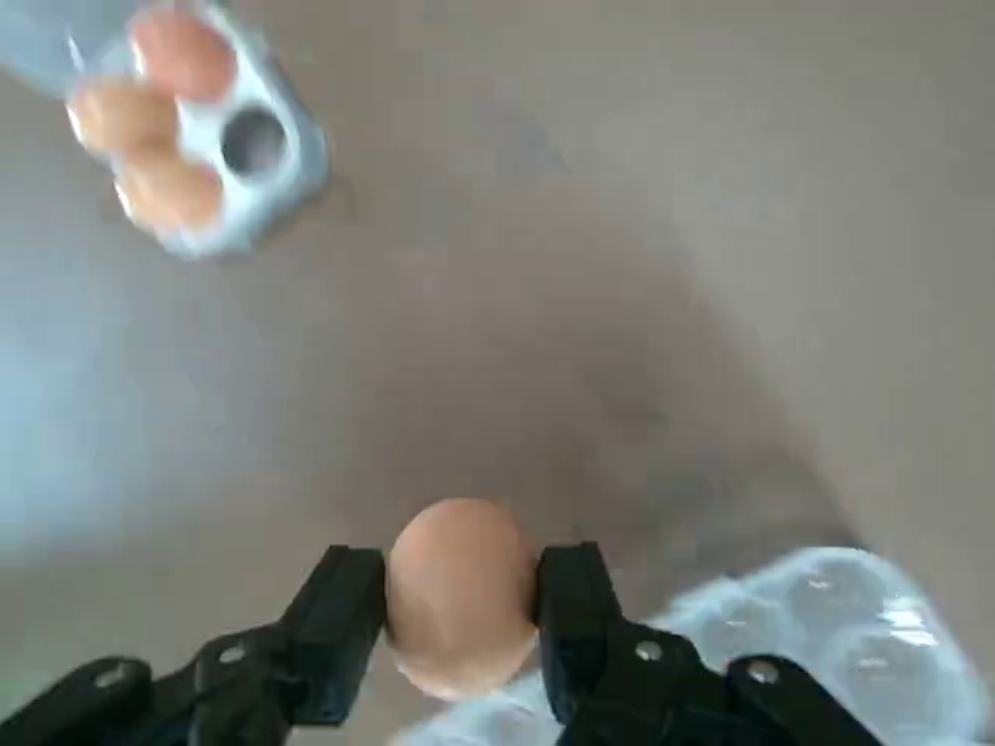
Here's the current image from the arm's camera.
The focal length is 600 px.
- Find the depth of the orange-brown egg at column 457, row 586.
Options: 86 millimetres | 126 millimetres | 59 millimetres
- 126 millimetres
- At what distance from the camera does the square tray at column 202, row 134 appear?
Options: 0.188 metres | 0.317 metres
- 0.317 metres
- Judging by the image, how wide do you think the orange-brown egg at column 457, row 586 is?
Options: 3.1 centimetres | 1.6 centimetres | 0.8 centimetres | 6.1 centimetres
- 3.1 centimetres
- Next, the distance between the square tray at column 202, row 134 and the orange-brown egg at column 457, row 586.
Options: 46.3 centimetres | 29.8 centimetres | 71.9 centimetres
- 29.8 centimetres
